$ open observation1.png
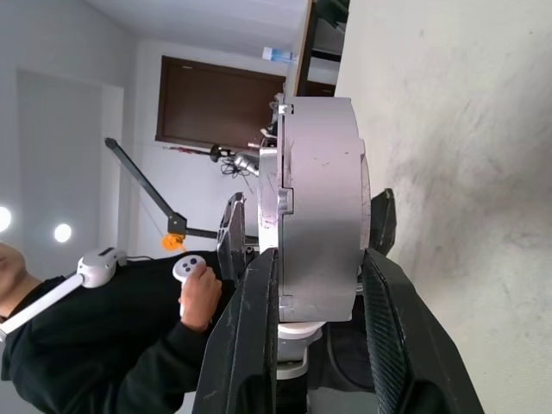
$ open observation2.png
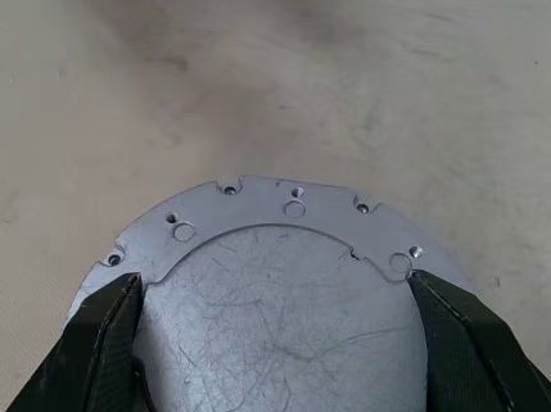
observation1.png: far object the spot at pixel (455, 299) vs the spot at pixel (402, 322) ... the spot at pixel (455, 299)
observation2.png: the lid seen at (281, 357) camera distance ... 0.094 metres
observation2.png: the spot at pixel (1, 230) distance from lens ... 0.145 metres
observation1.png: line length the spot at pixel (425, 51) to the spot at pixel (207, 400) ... 0.325 metres
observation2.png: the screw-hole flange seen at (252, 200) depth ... 0.112 metres
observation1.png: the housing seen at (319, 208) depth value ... 0.094 metres
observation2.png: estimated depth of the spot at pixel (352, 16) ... 0.203 metres
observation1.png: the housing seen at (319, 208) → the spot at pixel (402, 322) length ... 0.036 metres
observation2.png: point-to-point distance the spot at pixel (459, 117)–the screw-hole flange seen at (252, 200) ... 0.099 metres
